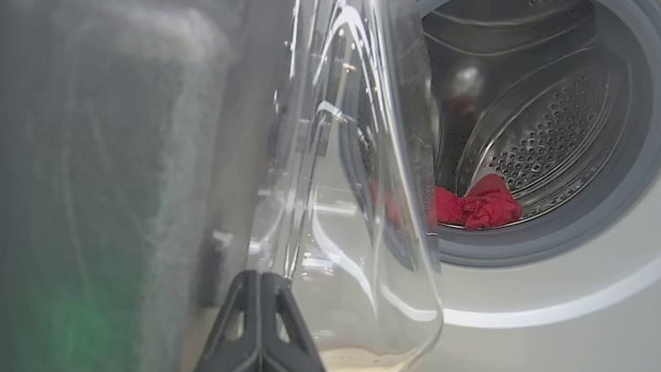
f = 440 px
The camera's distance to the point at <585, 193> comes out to 488mm.
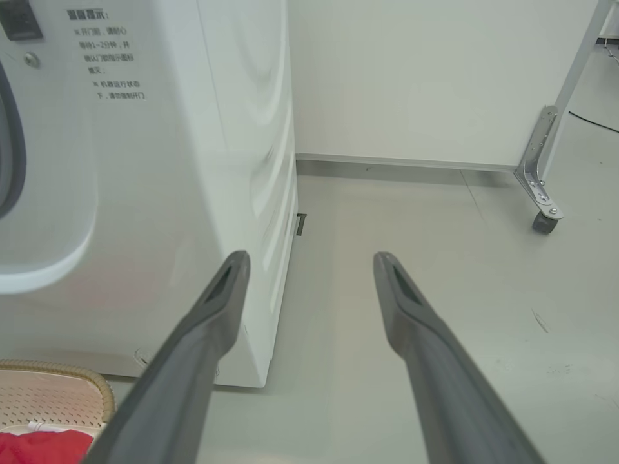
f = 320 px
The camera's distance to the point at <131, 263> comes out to 259mm.
